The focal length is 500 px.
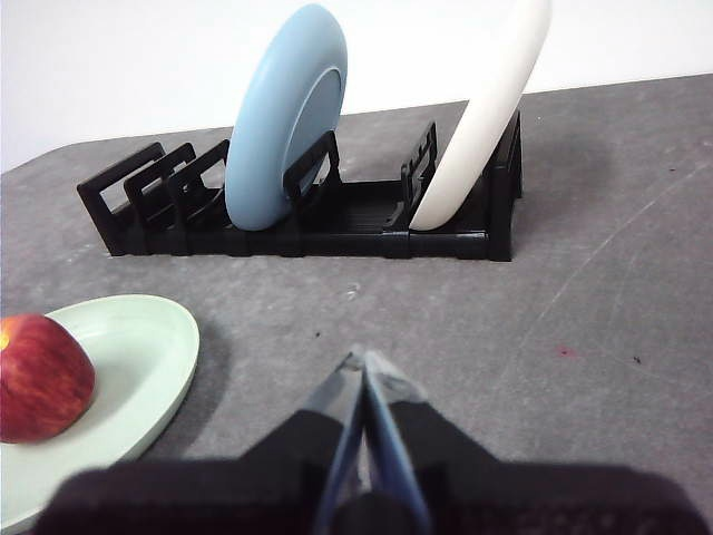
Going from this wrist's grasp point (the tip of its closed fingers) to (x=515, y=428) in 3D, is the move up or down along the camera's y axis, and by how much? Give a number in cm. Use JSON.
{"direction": "down", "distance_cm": 5.7}

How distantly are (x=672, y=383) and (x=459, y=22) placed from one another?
0.580 meters

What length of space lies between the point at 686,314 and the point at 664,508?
29.0 centimetres

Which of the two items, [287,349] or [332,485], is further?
[287,349]

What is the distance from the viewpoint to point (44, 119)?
0.963m

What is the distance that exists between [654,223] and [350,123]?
48.1 cm

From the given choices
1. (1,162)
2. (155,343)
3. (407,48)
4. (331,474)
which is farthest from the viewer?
(1,162)

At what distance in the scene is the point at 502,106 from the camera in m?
0.301

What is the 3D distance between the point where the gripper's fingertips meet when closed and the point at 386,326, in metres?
0.211

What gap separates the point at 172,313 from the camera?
369mm

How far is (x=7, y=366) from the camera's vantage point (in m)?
0.273

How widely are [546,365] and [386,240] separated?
0.557 feet

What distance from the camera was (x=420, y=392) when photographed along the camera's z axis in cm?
28.8

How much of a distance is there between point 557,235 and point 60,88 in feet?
3.046

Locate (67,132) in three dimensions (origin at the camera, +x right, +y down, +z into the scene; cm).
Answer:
(-57.2, -25.7, 97.0)

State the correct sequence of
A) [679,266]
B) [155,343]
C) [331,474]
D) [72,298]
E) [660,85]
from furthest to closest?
[660,85]
[72,298]
[155,343]
[679,266]
[331,474]

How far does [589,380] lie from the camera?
27.1cm

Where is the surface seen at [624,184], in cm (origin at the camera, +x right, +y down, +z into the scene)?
(22.6, -7.1, 44.1)

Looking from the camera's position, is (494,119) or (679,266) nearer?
(494,119)

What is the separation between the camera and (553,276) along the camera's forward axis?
1.157ft

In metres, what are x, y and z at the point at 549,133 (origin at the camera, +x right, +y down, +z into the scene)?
(0.208, -0.150, 0.570)

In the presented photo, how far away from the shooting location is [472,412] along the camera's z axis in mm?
269

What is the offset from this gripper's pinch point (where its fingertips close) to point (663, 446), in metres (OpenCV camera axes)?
(0.137, 0.057, 0.099)

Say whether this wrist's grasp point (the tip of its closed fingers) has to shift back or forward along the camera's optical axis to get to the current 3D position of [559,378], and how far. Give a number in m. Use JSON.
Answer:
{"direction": "forward", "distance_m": 0.143}

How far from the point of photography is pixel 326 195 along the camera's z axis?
50.5 cm

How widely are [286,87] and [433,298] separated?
18.2cm
